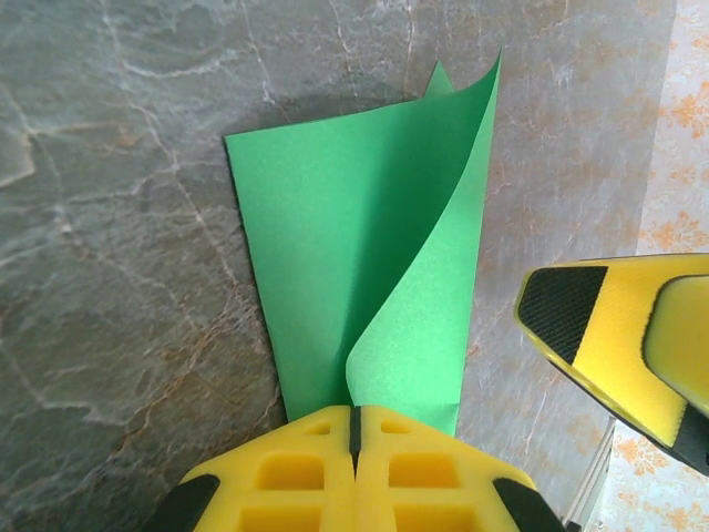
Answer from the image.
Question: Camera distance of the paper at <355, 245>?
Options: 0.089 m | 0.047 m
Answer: 0.089 m

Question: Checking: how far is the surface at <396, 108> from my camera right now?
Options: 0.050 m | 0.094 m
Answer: 0.094 m

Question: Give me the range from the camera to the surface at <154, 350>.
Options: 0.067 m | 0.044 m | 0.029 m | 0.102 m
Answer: 0.067 m

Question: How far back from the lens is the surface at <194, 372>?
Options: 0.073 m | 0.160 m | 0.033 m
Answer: 0.073 m

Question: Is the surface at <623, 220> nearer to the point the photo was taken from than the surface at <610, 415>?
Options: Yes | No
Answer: Yes

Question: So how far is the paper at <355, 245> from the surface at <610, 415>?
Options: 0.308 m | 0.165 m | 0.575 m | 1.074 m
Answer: 0.575 m

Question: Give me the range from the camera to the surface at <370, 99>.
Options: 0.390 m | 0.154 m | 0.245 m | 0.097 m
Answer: 0.097 m

